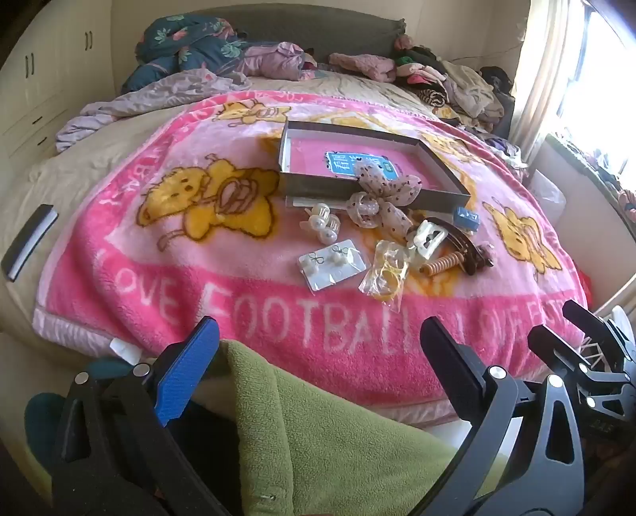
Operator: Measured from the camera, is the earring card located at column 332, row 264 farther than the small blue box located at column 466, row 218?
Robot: no
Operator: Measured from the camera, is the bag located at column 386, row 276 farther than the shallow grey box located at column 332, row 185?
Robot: no
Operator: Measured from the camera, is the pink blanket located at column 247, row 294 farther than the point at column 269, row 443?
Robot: yes
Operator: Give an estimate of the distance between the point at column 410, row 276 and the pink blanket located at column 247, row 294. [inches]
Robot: I get 7 in.
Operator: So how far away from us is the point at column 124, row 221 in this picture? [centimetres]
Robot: Somewhere near 26 cm.
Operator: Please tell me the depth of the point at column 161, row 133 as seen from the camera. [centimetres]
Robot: The point at column 161, row 133 sits about 45 cm away.
